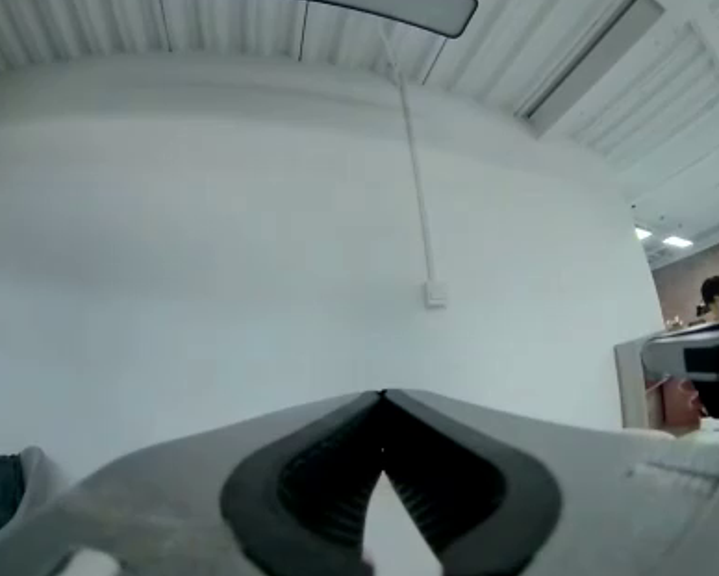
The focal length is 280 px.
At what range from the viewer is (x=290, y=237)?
2.989 ft

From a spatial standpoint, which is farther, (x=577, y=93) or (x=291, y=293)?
(x=577, y=93)

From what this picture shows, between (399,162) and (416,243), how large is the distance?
38.6 centimetres

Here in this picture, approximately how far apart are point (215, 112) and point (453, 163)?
109.4cm

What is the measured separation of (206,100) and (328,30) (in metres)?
0.671

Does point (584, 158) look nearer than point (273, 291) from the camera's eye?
No

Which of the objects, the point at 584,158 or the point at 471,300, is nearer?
the point at 471,300

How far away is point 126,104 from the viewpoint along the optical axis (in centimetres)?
85.6

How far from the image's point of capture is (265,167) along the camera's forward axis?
95.0 cm

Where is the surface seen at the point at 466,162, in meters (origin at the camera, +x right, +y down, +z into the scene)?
(0.525, -0.611, 1.219)

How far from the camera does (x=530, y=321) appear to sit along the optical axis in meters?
1.076

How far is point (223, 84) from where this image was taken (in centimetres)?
99.4

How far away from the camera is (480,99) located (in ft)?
4.541

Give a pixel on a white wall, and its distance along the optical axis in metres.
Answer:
[141, 250], 0.773 metres

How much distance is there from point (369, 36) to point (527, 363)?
5.450ft

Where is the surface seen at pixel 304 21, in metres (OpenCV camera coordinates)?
(-0.273, -1.224, 0.936)

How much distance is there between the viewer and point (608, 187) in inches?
63.57

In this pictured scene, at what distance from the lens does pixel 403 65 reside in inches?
46.78
